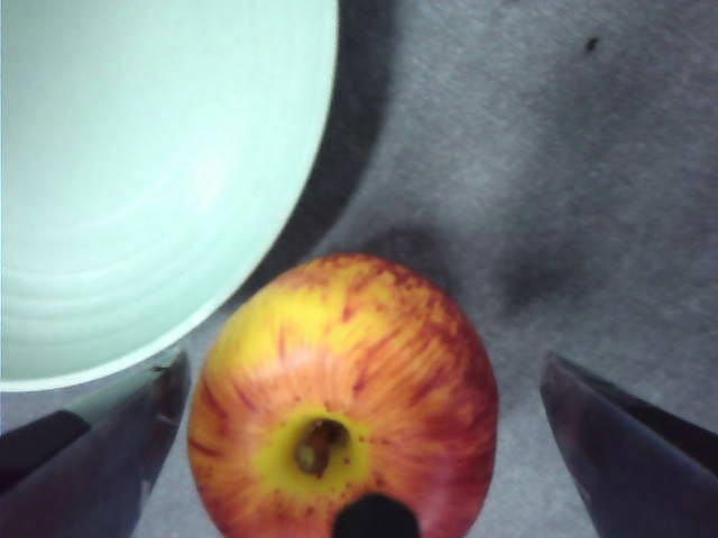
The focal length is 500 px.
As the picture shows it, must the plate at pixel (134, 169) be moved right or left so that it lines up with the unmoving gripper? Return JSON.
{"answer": "right"}
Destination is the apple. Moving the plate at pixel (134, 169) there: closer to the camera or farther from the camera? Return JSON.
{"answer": "closer"}
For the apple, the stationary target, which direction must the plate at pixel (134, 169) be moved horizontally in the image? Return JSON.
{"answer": "right"}
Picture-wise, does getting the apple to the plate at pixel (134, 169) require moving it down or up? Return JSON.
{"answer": "up"}
